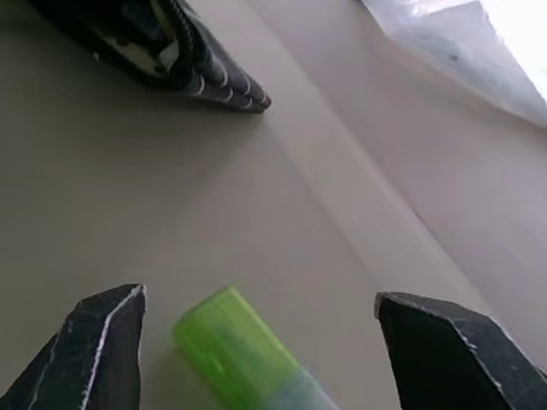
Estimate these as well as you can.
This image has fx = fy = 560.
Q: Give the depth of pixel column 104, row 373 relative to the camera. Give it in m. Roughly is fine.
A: 0.07 meters.
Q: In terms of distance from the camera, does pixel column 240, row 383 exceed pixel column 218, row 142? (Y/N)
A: N.
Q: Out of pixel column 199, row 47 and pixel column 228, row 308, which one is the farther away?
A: Pixel column 199, row 47.
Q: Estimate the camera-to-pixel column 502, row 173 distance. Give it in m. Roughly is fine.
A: 0.36 meters.
